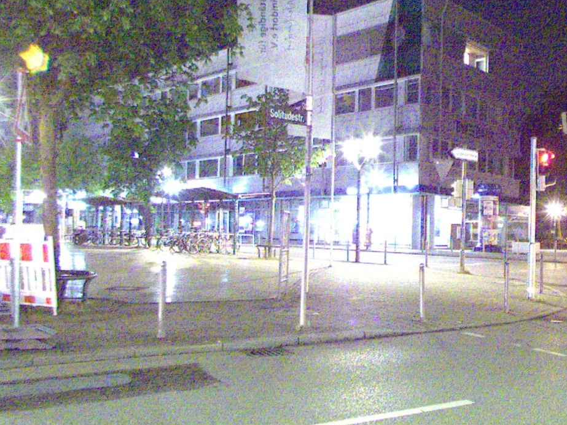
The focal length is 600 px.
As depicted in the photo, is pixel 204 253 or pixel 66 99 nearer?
pixel 66 99

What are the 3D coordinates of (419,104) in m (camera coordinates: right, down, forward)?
(8.63, -6.60, 37.53)

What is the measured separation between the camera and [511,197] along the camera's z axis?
44984 millimetres

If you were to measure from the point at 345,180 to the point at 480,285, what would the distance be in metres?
28.0

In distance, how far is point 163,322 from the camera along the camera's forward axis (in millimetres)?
8347

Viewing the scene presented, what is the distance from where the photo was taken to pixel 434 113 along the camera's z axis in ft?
126

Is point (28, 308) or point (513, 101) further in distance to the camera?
point (513, 101)

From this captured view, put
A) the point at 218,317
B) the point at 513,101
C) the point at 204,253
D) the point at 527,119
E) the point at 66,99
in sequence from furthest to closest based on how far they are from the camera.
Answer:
the point at 527,119 > the point at 513,101 > the point at 204,253 > the point at 66,99 > the point at 218,317

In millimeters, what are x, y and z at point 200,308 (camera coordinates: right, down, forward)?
(-1264, 1437, 9652)

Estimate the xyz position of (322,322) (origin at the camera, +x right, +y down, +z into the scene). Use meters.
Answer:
(0.56, 1.51, 8.64)

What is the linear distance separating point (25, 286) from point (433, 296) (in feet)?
23.6

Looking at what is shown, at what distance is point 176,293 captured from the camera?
11.6 m

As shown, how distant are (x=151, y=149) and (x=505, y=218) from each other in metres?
29.4

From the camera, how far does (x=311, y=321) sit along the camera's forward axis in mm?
8530

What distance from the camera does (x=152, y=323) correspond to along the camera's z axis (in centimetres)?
802

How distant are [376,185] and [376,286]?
2663 cm

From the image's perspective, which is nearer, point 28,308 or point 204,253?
point 28,308

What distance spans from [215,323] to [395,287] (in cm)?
587

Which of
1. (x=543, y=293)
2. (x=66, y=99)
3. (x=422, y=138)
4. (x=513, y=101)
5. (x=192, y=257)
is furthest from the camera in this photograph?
(x=513, y=101)

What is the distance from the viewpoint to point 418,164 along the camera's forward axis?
37.3m

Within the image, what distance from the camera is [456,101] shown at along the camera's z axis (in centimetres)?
4113

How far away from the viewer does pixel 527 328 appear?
8477mm

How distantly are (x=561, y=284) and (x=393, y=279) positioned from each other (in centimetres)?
456
